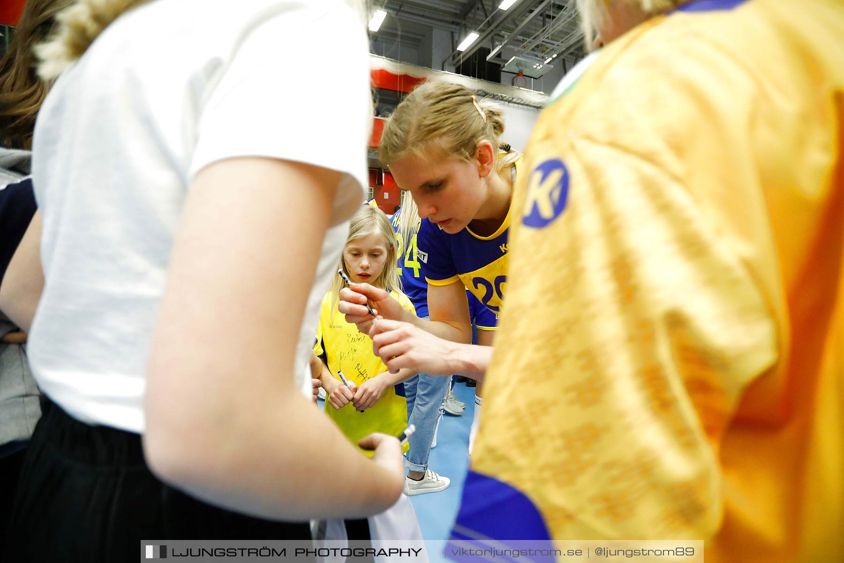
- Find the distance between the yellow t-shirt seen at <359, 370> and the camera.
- 1418 millimetres
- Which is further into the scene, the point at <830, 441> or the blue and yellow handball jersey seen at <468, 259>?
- the blue and yellow handball jersey seen at <468, 259>
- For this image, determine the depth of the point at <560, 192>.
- 411 millimetres
